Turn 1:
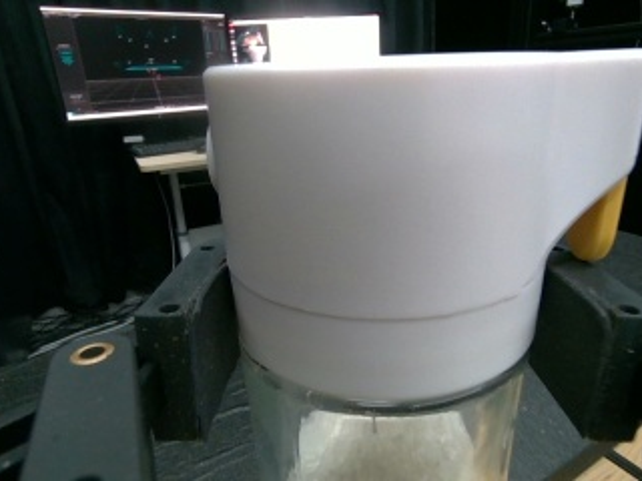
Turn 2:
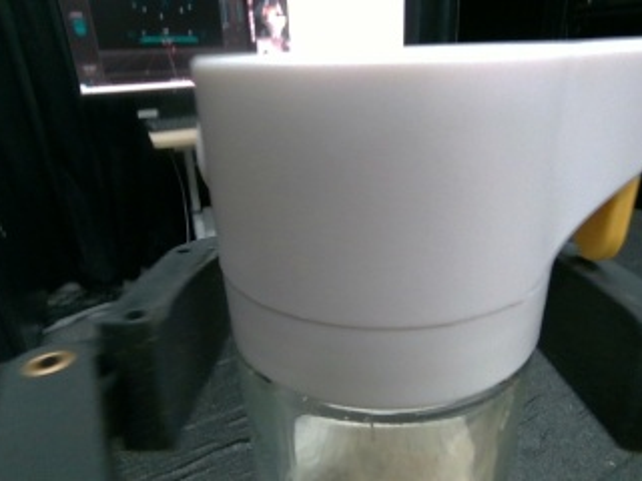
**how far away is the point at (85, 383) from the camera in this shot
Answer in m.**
0.06

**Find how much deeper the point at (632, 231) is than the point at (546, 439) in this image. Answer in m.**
0.16

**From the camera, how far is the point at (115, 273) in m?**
1.92

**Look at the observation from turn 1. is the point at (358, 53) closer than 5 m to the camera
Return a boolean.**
true

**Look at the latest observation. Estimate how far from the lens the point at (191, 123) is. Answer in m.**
1.47

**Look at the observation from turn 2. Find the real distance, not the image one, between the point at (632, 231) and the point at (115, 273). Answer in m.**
1.97

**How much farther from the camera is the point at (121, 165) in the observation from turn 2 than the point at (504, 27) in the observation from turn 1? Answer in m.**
0.32

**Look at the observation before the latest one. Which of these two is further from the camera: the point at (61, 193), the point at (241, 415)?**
point at (61, 193)

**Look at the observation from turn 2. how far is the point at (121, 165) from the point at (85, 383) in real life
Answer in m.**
1.95

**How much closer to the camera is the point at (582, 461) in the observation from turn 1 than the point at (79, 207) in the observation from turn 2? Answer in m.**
1.62

